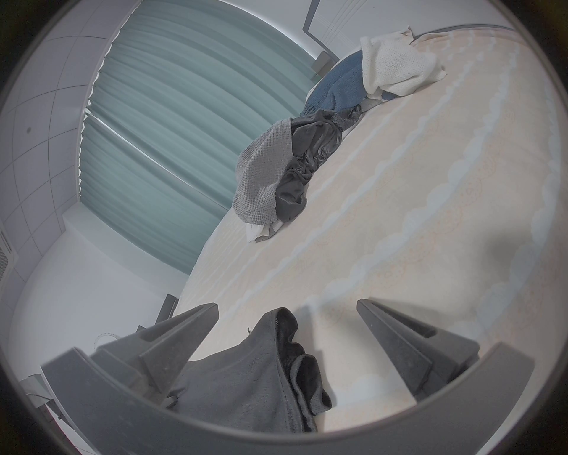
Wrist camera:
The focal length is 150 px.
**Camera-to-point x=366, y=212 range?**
5.4 in

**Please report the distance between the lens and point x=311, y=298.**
5.4 in

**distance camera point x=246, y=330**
7.2 in

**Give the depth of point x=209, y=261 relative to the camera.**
27.7 in

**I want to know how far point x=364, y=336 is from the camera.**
3.2 in

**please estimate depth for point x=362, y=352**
3.0 in

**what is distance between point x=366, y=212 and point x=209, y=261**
29.1 in

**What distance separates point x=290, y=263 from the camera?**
7.6 in

